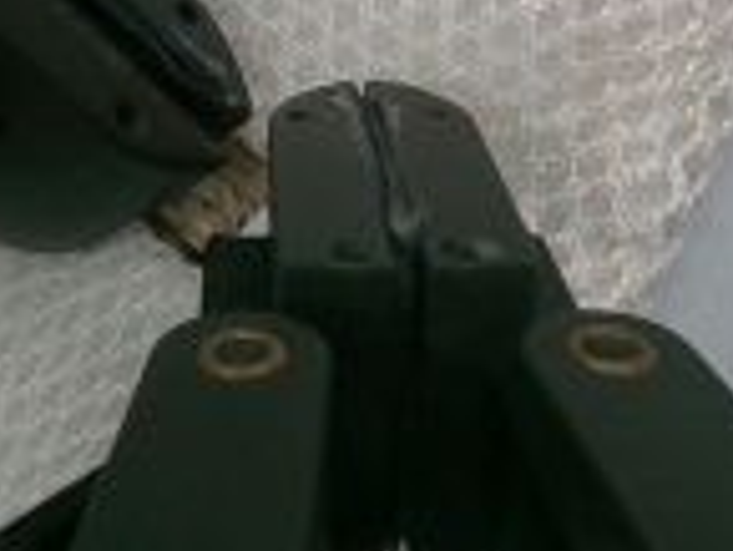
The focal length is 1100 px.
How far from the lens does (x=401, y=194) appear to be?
8.3 centimetres

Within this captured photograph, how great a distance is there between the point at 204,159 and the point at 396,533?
4.4 centimetres

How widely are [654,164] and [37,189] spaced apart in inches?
2.25

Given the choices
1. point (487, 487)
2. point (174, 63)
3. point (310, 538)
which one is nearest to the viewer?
point (310, 538)

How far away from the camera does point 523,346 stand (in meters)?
0.07

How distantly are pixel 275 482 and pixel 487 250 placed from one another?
2.5 centimetres

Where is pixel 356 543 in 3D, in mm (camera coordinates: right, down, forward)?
(-1, 19, 81)

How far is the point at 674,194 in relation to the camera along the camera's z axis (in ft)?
0.33

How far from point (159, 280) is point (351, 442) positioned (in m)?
0.04

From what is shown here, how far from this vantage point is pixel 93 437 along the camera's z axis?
9.9 cm

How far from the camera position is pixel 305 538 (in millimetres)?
57

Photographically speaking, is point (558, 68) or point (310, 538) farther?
point (558, 68)

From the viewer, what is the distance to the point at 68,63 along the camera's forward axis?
0.319ft

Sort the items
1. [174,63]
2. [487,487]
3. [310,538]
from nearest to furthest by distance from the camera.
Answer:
1. [310,538]
2. [487,487]
3. [174,63]

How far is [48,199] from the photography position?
0.10 m

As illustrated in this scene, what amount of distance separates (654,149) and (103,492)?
0.06 meters

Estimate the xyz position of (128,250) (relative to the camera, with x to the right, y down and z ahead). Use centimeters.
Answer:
(-2.4, -0.3, 11.1)

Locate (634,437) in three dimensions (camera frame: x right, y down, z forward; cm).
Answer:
(1.5, 0.9, 6.3)

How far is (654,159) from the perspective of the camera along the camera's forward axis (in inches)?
3.86

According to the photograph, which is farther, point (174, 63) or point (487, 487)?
point (174, 63)

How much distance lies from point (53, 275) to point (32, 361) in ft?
0.04

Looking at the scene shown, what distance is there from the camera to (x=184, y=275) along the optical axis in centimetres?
10.3
